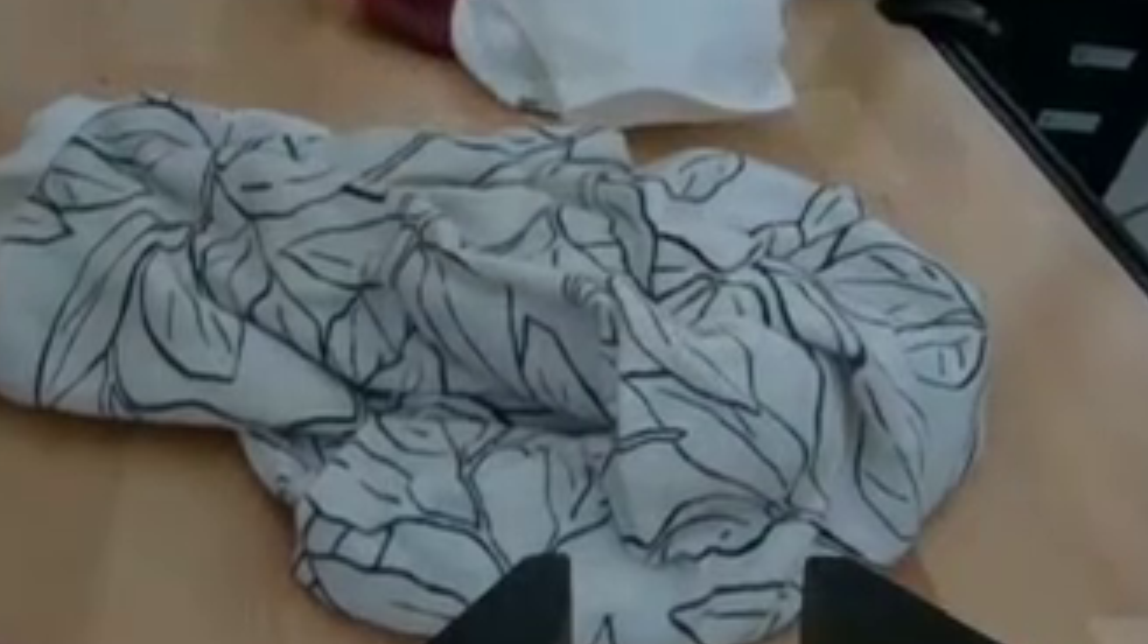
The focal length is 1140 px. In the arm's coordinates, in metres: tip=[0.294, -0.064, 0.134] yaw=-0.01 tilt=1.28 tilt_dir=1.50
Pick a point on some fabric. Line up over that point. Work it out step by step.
Fabric: pixel (537, 348)
Going straight down, the gripper lands: below the picture
Gap right in the picture ≈ -0.008 m
Gap up in the picture ≈ 0.166 m
Picture right, in the arm's axes = (cos(yaw), sin(yaw)) = (cos(-0.01), sin(-0.01)) = (1.000, -0.010)
Picture up, in the arm's axes = (-sin(yaw), cos(yaw)) = (0.010, 1.000)
Move = gap right · picture right + gap up · picture up = -0.008 · (1.000, -0.010) + 0.166 · (0.010, 1.000) = (-0.006, 0.166) m
Goal = tip + move = (0.294, -0.064) + (-0.006, 0.166) = (0.288, 0.102) m
Length of the move = √((-0.006)² + 0.166²) = 0.166 m
Lined up before the move (within 0.02 m)? 0.166 ≥ 0.02, so no
